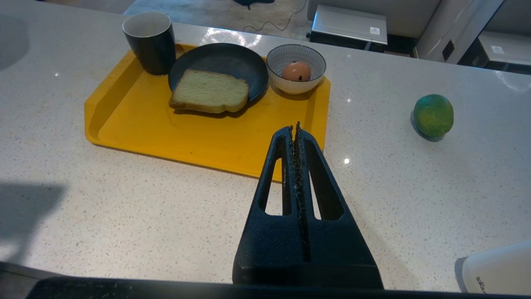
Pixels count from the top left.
Input: Find the lime in the camera frame (x right, y down, z forward) and report its coordinates in millimetres.
Output: (293, -75, 458)
Input: Could you estimate the x, y, z coordinates of the pale green bread relative to the camera? I'd like them in millimetres, and the axes are x right, y down, z forward.
Output: (-107, -112, 494)
Input: Estimate where the egg is relative to the camera in 3D, returning x, y, z in millimetres with axes x right, y down, z forward.
Output: (58, -156, 522)
